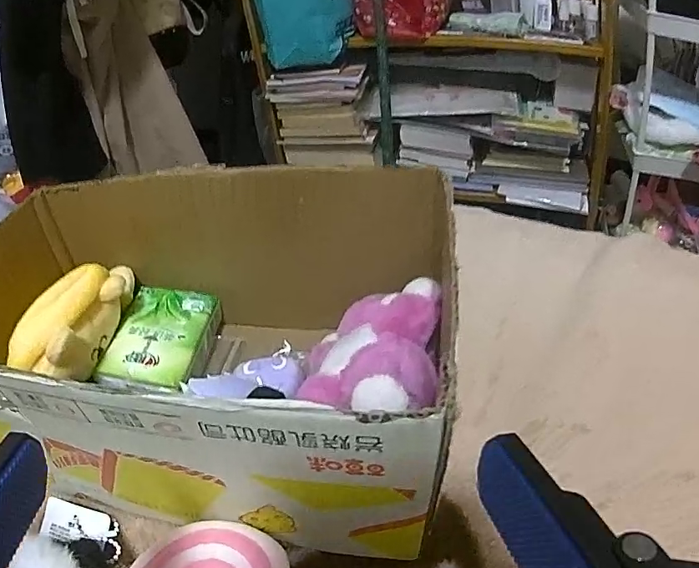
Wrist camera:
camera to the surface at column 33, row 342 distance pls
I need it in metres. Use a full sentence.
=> The estimated depth of the surface at column 33, row 342 from the camera is 0.219 metres.
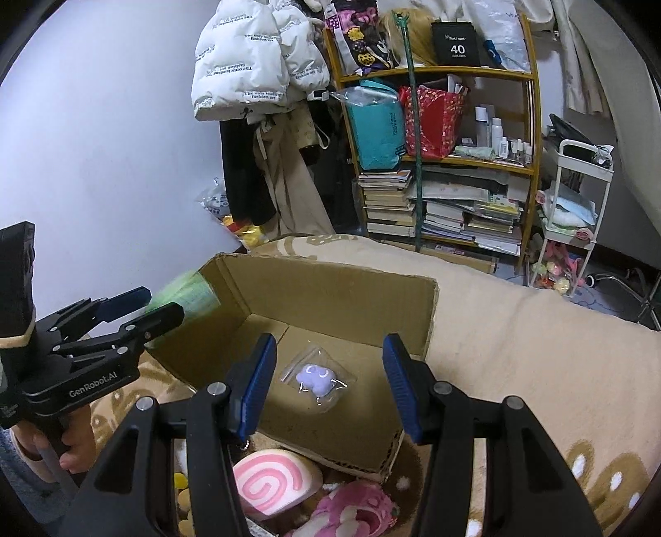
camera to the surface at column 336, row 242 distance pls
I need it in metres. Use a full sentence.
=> The estimated depth of the surface at column 336, row 242 from the camera is 0.483 metres.
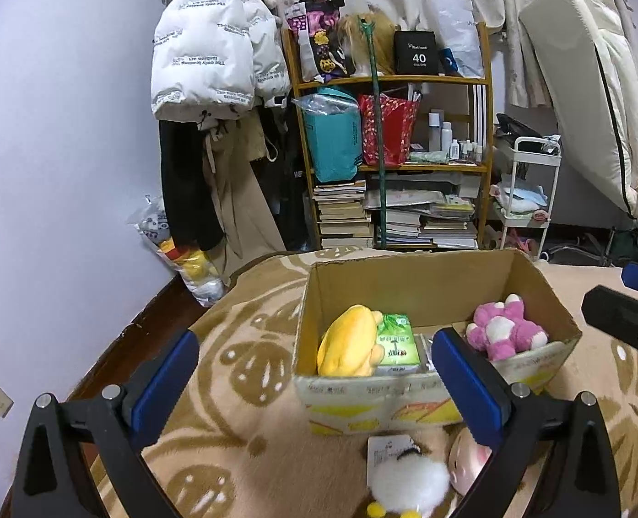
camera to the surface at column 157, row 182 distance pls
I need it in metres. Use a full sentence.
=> The estimated depth of the surface at column 157, row 182 from the camera is 0.974 metres.
